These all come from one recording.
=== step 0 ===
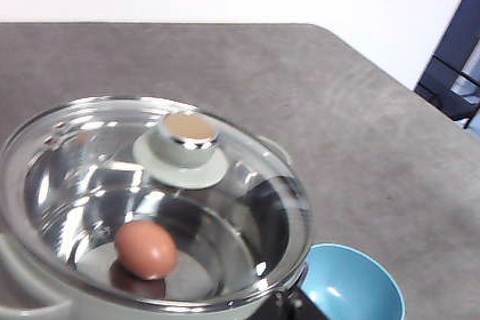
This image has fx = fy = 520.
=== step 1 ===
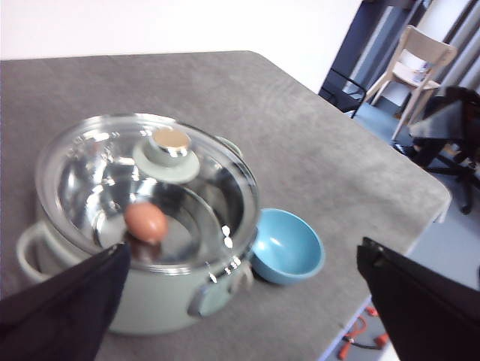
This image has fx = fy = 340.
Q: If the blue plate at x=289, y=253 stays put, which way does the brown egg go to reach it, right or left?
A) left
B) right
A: B) right
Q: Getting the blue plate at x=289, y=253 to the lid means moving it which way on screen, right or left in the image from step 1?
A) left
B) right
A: A) left
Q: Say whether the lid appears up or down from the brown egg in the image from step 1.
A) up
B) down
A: A) up
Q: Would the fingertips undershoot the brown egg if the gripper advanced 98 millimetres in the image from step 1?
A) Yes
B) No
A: A) Yes
